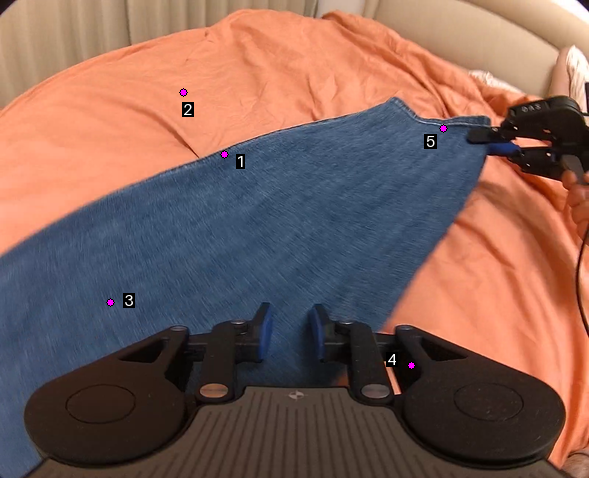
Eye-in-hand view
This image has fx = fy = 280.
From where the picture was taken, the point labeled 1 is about 0.231 meters away.
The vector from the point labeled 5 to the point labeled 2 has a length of 0.350 meters.
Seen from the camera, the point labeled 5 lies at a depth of 0.289 meters.
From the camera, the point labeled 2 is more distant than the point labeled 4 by 0.240 meters.
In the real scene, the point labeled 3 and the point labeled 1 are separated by 0.157 meters, point to point.
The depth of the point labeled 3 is 0.141 meters.
